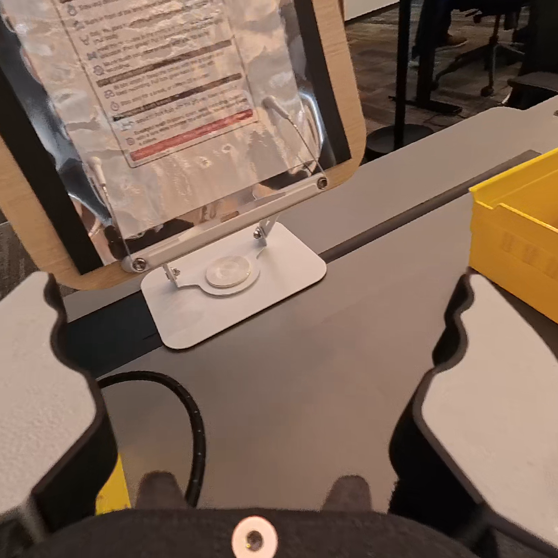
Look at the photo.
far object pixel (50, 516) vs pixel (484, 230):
Pixel (484, 230).
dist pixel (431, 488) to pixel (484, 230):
0.389 metres.
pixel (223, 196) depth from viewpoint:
0.346 metres.
